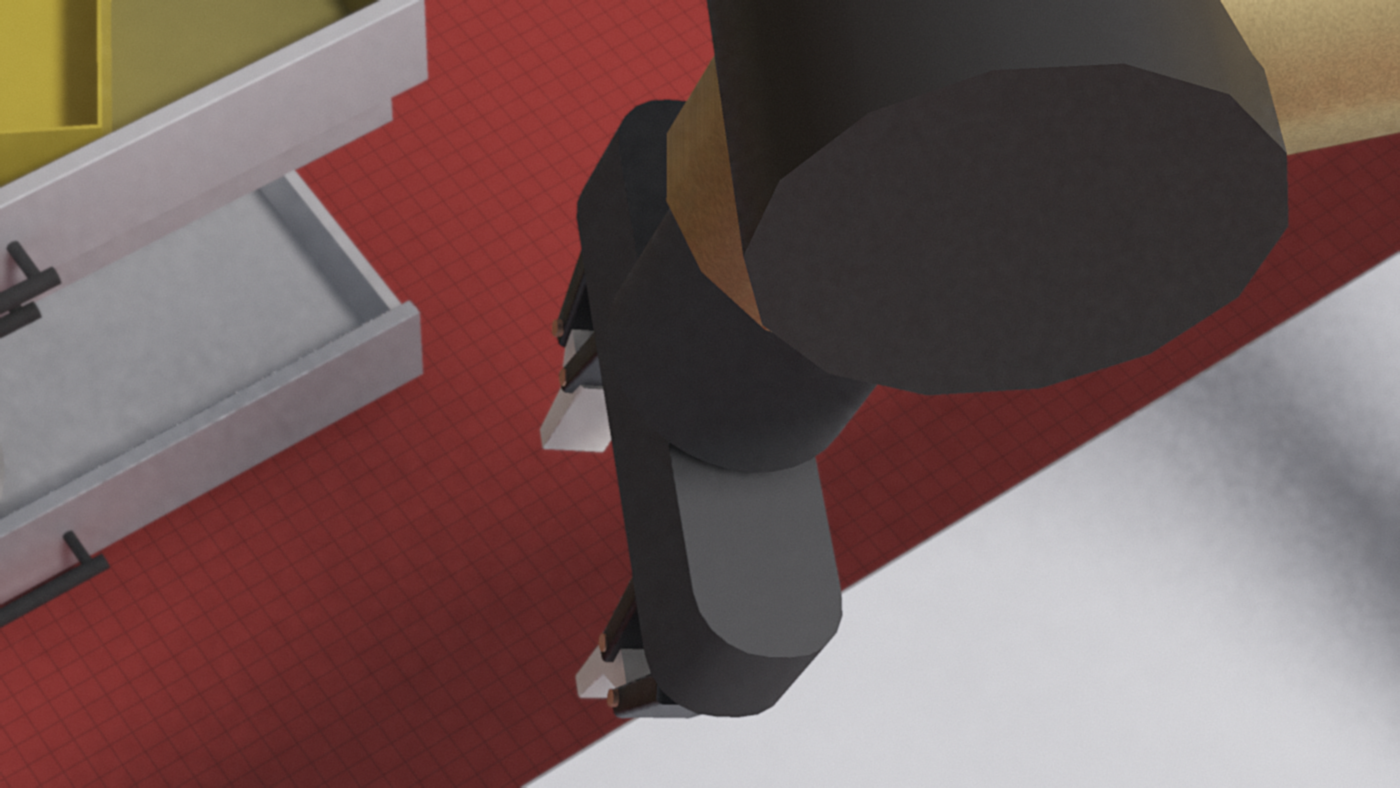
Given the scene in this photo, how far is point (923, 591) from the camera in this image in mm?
1218

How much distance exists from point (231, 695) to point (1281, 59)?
144.7 centimetres

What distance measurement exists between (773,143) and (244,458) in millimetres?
1487

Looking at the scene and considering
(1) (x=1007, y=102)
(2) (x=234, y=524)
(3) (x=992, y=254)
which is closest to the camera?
(1) (x=1007, y=102)

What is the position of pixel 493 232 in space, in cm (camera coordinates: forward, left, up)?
(217.2, 14.4, 11.2)

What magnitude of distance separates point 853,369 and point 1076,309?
4.6cm

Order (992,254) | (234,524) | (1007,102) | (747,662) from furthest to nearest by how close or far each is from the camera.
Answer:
(234,524)
(747,662)
(992,254)
(1007,102)

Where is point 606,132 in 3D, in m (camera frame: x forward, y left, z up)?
(2.225, 0.067, 0.186)

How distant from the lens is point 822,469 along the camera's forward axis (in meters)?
2.074

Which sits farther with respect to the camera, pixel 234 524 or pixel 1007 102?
pixel 234 524

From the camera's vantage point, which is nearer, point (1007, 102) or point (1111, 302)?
point (1007, 102)

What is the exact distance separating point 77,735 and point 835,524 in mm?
505

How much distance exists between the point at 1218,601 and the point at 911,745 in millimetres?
140

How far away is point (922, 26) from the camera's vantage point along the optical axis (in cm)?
56.6

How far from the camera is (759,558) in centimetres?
71.4

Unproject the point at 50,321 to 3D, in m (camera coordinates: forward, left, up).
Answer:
(2.101, 0.437, 0.049)

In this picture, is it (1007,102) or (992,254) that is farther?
(992,254)

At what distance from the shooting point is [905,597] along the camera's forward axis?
1216mm

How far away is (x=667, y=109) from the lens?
2.539 feet

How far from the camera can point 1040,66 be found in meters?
0.556

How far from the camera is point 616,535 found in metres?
2.039

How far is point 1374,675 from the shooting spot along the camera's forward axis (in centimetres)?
120.6

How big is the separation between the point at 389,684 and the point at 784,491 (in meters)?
1.273
